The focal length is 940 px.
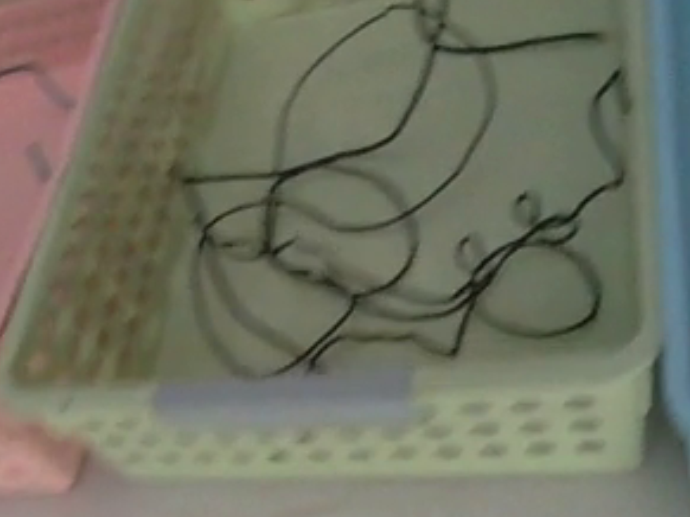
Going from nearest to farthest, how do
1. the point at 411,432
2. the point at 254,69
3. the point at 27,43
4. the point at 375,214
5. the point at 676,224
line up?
the point at 676,224 → the point at 411,432 → the point at 375,214 → the point at 254,69 → the point at 27,43

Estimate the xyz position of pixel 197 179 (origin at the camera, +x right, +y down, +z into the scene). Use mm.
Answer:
(-70, -37, 439)

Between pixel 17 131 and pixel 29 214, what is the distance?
0.073 m

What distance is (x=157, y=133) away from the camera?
1.387 ft

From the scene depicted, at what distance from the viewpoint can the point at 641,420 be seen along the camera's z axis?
0.273 meters

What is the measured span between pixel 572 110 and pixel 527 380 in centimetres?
18.9

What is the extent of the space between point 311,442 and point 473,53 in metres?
0.219

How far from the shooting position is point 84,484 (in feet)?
1.196

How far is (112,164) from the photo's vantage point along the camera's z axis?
383mm

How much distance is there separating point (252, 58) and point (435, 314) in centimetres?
19.9

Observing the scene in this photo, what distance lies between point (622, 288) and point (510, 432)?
0.287 ft

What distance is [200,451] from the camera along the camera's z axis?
322mm

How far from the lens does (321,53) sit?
47.7 centimetres

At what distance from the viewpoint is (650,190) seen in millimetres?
267

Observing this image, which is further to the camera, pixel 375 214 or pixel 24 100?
pixel 24 100

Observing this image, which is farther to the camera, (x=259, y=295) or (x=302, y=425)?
(x=259, y=295)

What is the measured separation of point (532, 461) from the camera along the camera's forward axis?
11.82 inches

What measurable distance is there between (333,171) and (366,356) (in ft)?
0.334

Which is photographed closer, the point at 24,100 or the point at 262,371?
the point at 262,371

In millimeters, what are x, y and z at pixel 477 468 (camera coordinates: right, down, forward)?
(44, 70, 310)

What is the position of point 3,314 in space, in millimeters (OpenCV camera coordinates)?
(-120, 19, 317)

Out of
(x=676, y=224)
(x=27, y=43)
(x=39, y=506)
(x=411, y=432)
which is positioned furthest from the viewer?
(x=27, y=43)

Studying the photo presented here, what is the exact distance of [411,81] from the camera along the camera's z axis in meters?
0.445
